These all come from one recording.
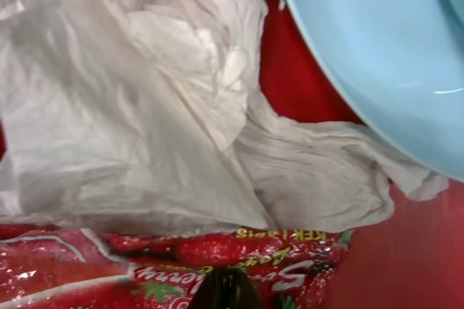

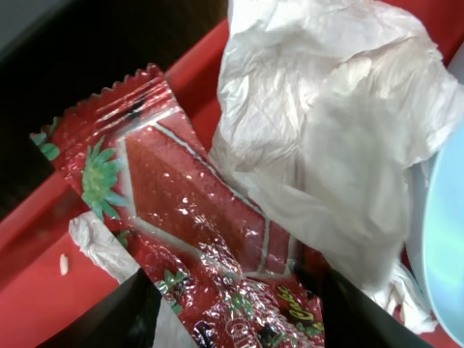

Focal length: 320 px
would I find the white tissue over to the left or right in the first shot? Left.
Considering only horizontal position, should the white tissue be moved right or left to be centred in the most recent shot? Left.
